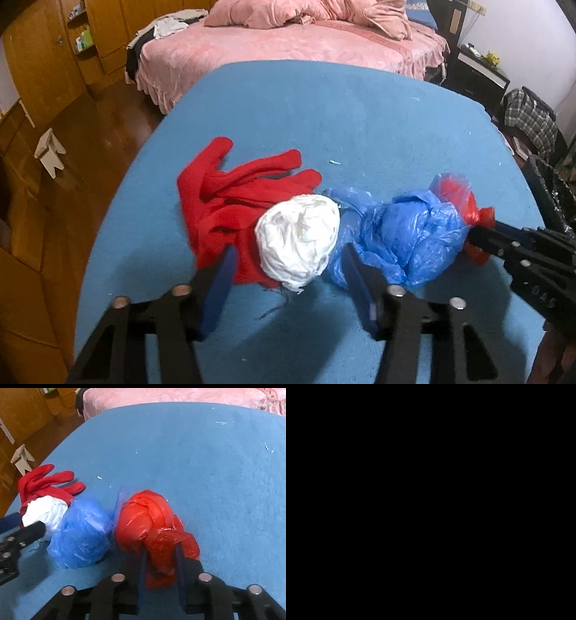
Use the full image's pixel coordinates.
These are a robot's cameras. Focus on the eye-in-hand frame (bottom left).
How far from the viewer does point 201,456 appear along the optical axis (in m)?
0.202

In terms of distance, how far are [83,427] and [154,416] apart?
20.6 cm

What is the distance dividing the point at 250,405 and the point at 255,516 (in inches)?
23.56

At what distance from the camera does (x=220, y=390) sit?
48.4 cm

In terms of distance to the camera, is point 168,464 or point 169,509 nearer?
point 169,509

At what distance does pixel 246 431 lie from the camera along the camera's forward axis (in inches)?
8.50

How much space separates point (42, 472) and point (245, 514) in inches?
11.13

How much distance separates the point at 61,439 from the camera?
178.3 centimetres

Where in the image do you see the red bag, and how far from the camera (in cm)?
(149,524), 12.5 cm

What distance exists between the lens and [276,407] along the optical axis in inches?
20.54

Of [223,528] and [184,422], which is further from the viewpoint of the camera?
[184,422]

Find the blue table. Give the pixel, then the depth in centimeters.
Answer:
(242, 471), 17.1 centimeters

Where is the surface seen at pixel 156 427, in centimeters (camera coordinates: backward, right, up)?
(-27.9, 2.1, 14.0)

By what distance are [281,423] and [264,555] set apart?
0.282 m

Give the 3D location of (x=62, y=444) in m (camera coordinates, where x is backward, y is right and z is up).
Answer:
(-0.364, -0.205, 0.146)

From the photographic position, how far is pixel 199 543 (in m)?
0.138

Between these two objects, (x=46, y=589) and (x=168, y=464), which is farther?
(x=168, y=464)

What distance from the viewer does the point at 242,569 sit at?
0.112m

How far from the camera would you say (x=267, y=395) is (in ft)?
1.544
